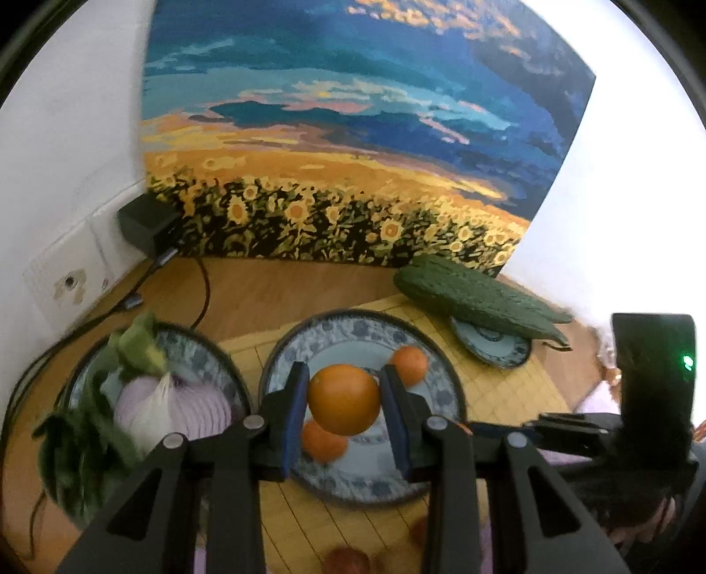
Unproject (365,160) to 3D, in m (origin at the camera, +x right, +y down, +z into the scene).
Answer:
(0.023, -0.137, 0.239)

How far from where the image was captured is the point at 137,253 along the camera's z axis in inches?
9.65

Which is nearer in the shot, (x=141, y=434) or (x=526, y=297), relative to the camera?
(x=141, y=434)

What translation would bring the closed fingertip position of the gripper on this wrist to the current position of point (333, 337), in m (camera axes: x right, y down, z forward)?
(-0.007, -0.001, 0.114)

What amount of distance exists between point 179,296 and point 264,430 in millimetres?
231

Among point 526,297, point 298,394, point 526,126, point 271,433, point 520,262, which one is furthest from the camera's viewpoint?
point 520,262

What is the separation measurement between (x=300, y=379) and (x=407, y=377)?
0.133 m

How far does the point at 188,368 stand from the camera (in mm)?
192

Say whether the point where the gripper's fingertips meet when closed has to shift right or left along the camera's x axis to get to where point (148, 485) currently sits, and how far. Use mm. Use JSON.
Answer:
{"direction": "left", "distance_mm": 53}

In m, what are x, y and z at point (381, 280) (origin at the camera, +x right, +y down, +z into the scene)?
(0.050, -0.025, 0.332)

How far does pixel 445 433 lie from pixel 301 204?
251mm

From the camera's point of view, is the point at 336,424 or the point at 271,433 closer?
the point at 271,433

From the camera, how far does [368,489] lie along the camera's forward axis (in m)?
0.161

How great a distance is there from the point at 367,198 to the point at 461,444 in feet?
0.838

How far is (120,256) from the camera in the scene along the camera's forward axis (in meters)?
0.220

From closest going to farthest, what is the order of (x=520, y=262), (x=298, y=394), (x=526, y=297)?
1. (x=298, y=394)
2. (x=526, y=297)
3. (x=520, y=262)

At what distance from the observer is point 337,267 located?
0.329m

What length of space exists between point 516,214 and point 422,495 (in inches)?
13.99

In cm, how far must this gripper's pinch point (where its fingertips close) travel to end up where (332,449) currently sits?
6.8

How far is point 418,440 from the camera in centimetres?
7.4

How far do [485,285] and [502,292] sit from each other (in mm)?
29

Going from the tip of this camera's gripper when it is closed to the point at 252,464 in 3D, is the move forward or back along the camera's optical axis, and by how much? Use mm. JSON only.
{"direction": "back", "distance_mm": 67}

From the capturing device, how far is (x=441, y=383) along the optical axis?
0.235 metres

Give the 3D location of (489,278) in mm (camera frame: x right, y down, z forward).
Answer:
(184, -27, 297)

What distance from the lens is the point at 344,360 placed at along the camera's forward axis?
0.236 metres

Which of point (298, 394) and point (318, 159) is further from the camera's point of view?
point (318, 159)

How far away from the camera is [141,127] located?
0.162m
